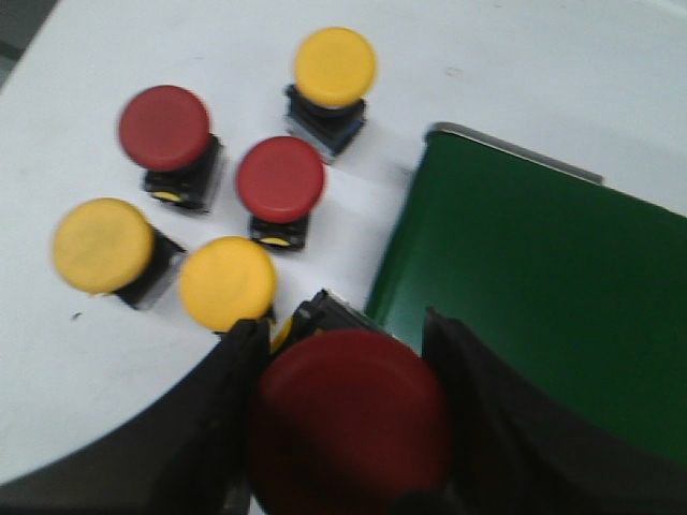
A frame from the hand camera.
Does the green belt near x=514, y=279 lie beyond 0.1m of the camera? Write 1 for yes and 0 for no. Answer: 1
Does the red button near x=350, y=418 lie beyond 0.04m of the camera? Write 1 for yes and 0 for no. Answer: 1
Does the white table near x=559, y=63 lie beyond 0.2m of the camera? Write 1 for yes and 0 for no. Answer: 1
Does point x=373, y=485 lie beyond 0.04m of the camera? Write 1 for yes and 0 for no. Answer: 1
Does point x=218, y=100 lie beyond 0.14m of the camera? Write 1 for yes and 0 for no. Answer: 1
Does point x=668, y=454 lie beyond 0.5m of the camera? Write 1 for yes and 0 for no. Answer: 0
